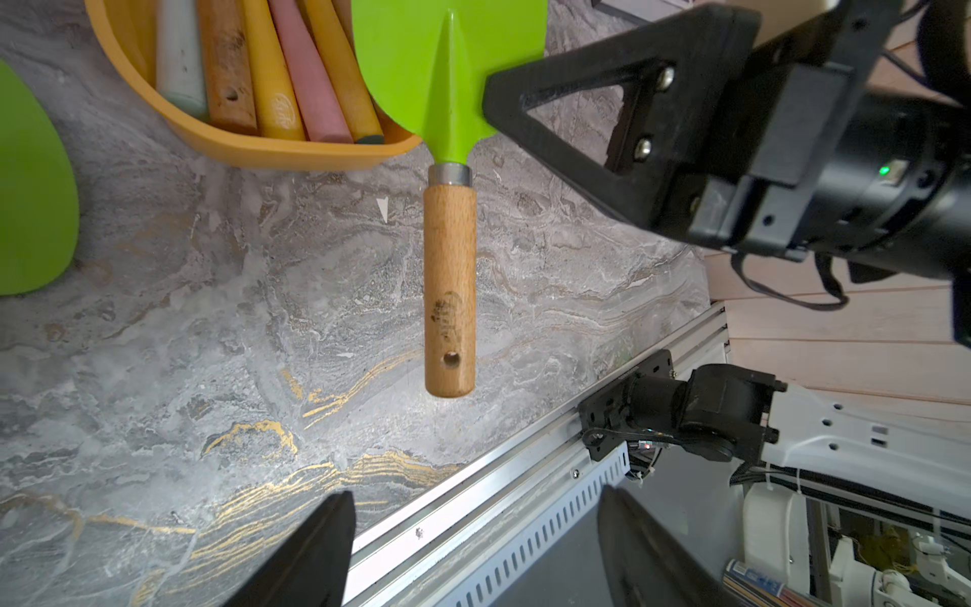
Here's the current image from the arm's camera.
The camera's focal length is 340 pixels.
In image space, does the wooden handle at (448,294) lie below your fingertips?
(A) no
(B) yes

(A) no

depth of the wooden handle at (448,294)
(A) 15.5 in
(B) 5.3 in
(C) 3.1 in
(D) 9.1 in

(B) 5.3 in

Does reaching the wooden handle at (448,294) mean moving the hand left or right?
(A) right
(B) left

(B) left

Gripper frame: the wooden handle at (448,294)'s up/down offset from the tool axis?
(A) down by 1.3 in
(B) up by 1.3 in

(B) up by 1.3 in

